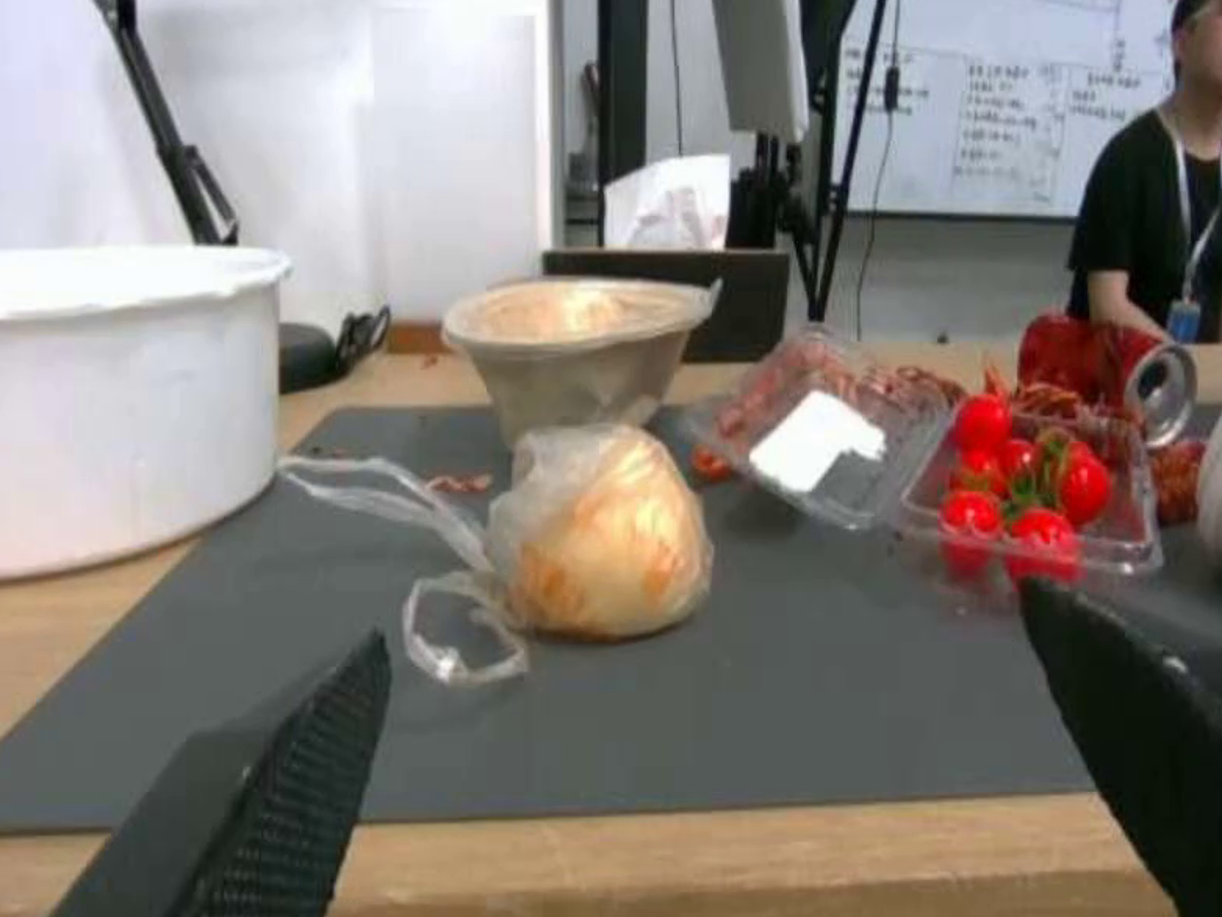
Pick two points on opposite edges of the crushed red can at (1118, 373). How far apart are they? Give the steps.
Actual span: about 12.8 cm
Edge pixels: (1029, 328), (1192, 410)
Span in pixels = sqrt((1192 - 1029)^2 + (410 - 328)^2) = 182 px
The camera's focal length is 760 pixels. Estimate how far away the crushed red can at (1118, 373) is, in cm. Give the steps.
Depth = focal length * actual span / span in pixels = 760 * 12.8 / 182 = 53.5 cm
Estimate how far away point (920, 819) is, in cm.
21.5
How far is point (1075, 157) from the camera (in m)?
2.495
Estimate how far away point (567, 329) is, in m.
0.539
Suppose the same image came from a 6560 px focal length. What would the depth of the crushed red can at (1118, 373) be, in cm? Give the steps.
Depth = focal length * actual span / span in pixels = 6560 * 12.8 / 182 = 461.4 cm
